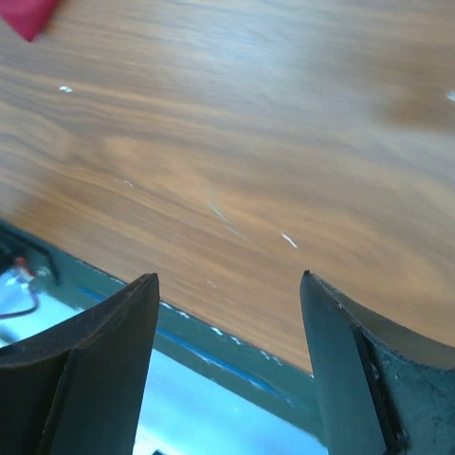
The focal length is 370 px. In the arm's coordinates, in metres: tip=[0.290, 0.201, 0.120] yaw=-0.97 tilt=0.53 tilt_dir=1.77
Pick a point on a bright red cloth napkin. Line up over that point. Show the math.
Bright red cloth napkin: pixel (27, 16)
Spot straight below the gripper: (318, 160)
Gap right in the image ~ -0.219 m
Gap up in the image ~ 0.064 m
Image right, in the arm's axes = (cos(yaw), sin(yaw)) = (cos(-0.97), sin(-0.97)) = (0.565, -0.825)
Image up, in the arm's axes = (-sin(yaw), cos(yaw)) = (0.825, 0.565)
Move = gap right * image right + gap up * image up = -0.219 * (0.565, -0.825) + 0.064 * (0.825, 0.565) = (-0.071, 0.217) m
Target = tip + move = (0.290, 0.201) + (-0.071, 0.217) = (0.219, 0.418) m
Distance to move = sqrt((-0.071)**2 + 0.217**2) = 0.228 m
Lined up before moving (within 0.02 m)? 0.228 >= 0.02, so no
